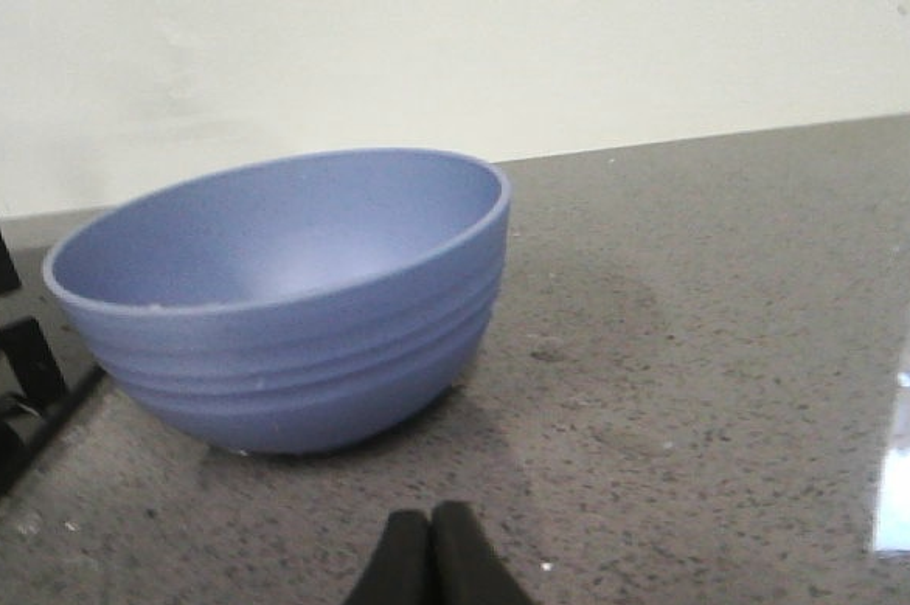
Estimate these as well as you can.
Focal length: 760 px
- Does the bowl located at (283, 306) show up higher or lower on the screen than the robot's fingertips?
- The bowl located at (283, 306) is higher in the 2D image.
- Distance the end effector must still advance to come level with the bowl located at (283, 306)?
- About 7.8 cm.
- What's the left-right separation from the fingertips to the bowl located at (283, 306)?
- It's 3.6 cm to the left.
